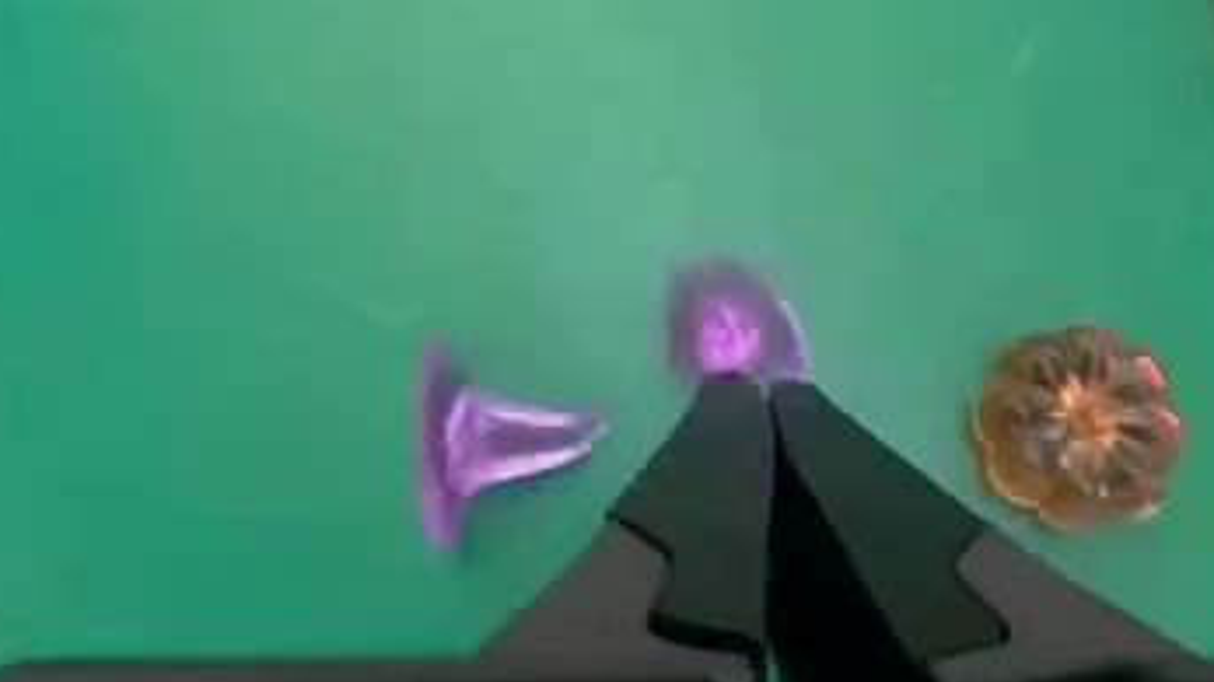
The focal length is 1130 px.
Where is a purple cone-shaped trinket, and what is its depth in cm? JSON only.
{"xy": [495, 438], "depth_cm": 13.9}
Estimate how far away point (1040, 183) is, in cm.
14.8
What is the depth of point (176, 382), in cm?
14.4
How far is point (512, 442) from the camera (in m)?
0.14
